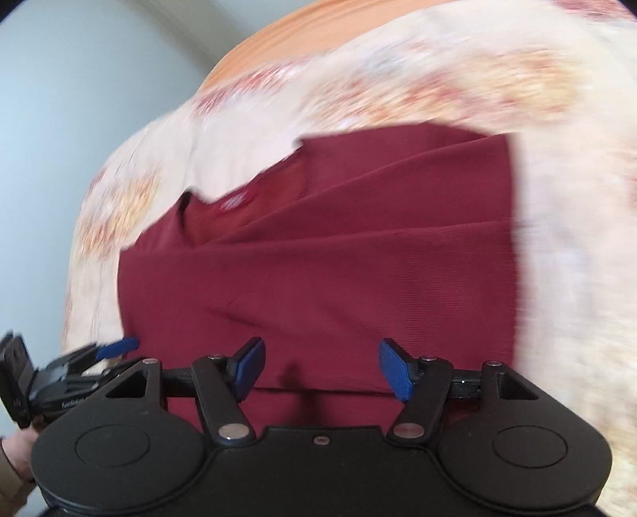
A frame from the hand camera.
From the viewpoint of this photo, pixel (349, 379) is 16.5 cm away.
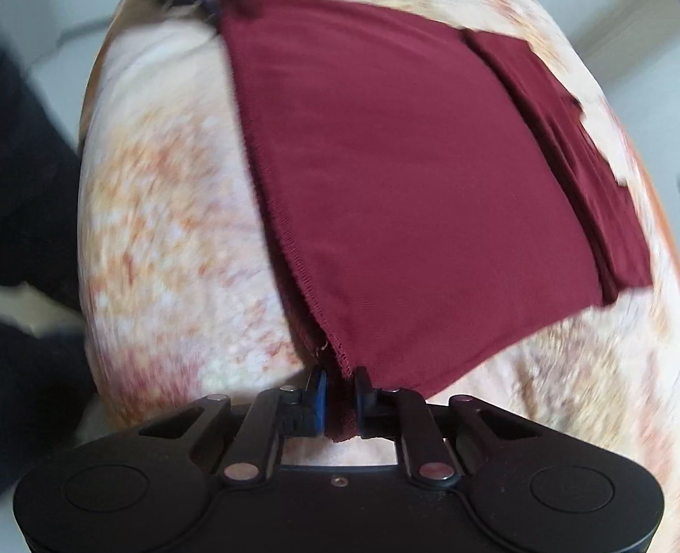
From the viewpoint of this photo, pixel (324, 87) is 22.0 cm away.
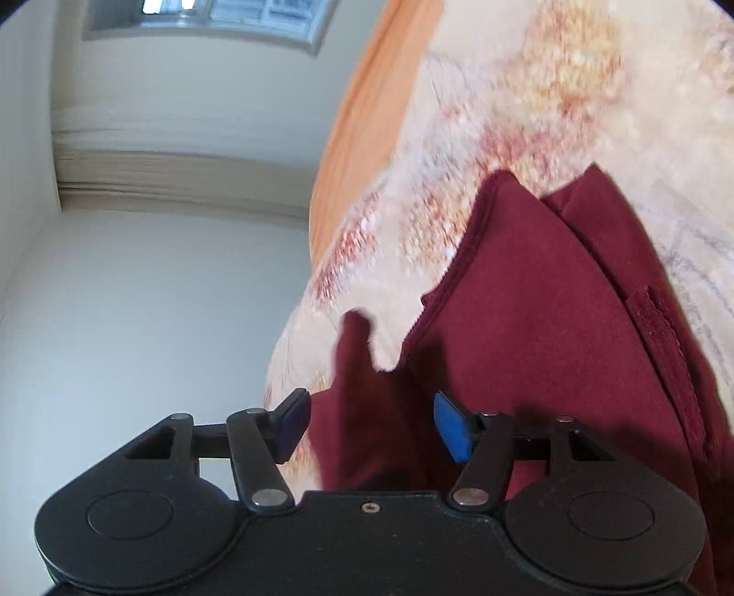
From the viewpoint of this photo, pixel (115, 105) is 161.3 cm away.
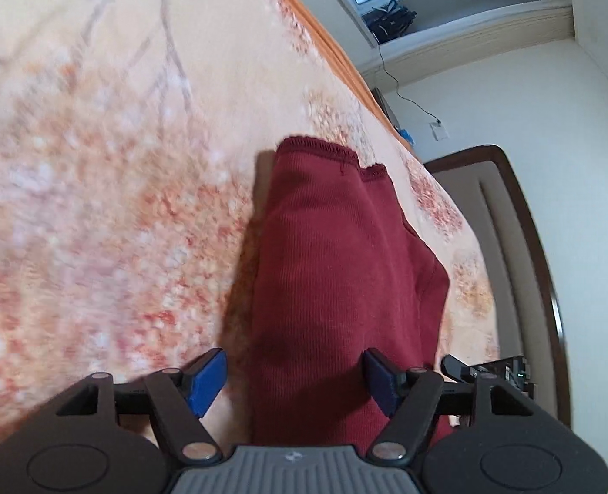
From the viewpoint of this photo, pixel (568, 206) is 145.0 cm away.
